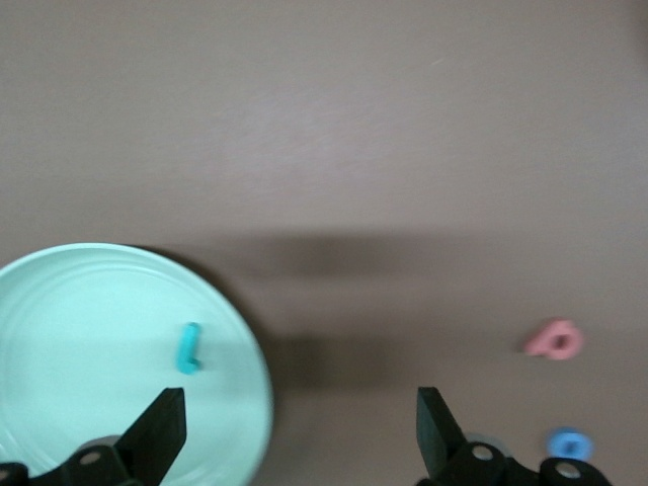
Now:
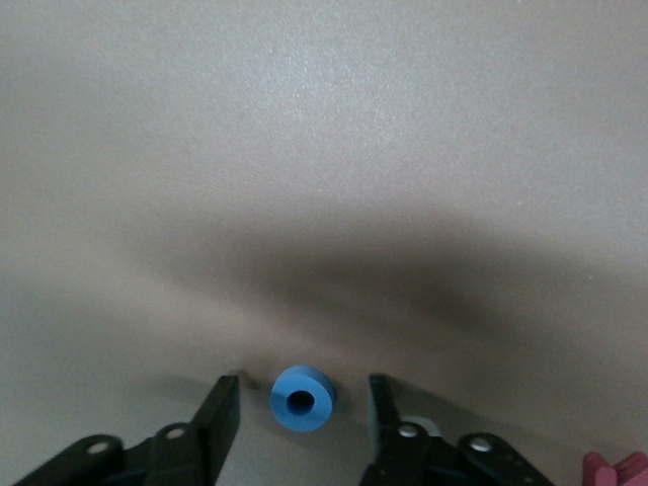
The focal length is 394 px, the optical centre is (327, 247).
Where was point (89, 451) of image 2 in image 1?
on the gripper
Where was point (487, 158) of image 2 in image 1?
[619, 292]
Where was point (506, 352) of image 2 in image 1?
out of view
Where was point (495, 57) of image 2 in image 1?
[606, 247]
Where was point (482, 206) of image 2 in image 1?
[624, 314]
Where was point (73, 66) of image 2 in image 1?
[397, 327]
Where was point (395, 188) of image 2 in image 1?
[579, 323]
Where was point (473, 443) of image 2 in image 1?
on the gripper
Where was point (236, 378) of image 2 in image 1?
on the gripper
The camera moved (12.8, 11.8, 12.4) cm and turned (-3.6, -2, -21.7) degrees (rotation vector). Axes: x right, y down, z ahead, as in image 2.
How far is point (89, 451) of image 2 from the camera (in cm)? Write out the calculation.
Same point in image 1: it moves with the camera, so can't triangulate
Depth by eye ≈ 10.3 cm
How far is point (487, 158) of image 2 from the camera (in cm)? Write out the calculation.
Same point in image 1: (619, 292)
Lens distortion: small
Without the rotation = (619, 292) rotated by (3.6, 2, 21.7) degrees = (603, 377)
Shift in y = 377 − 158 = 219 px
Pixels from centre = 377 − 247 = 130 px
Depth = (focal length × move down − pixels from centre × move ahead) / shift = (394 × 11.8 − 130 × 12.4) / 219 = (4649.2 − 1612) / 219 = 3037.2 / 219 = 13.9 cm
